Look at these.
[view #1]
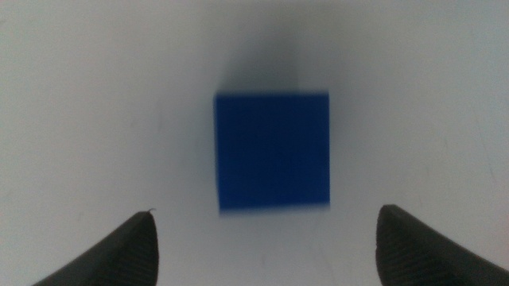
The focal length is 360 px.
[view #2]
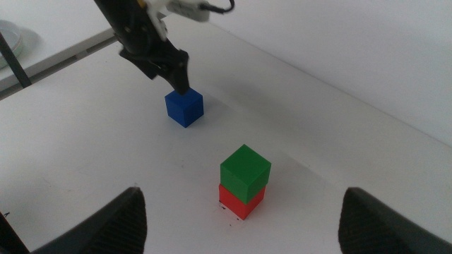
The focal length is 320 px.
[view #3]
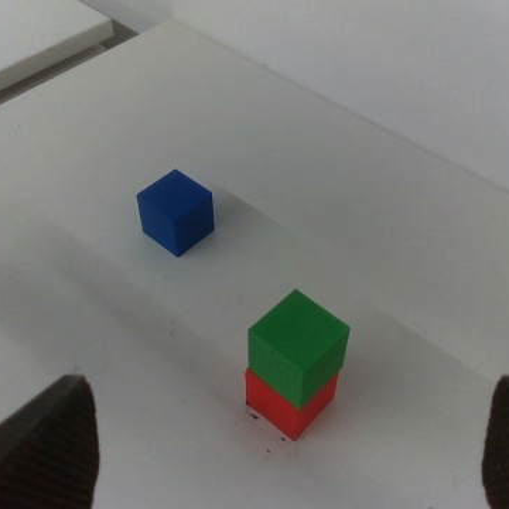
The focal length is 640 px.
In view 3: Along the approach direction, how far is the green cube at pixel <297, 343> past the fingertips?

Approximately 0.274 m.

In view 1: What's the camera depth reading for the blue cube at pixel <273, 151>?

Looks like 0.160 m.

